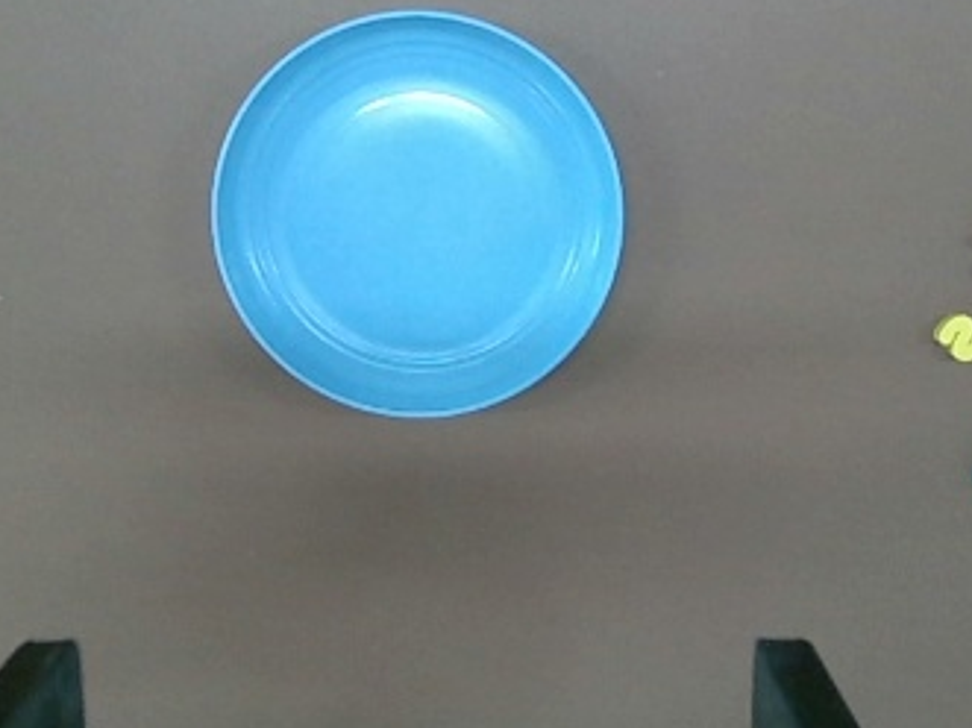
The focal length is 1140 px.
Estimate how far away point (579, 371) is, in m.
0.58
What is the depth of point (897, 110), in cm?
57.0
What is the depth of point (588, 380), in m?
0.58
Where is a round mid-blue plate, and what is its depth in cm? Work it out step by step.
Location: (415, 201)
Edges: (212, 214), (621, 214)
Apparent size = 621 - 212 = 409 px
True size ≈ 19.7 cm
Distance from the camera = focal length · true size / apparent size = 1140 · 19.7 / 409 = 54.9 cm
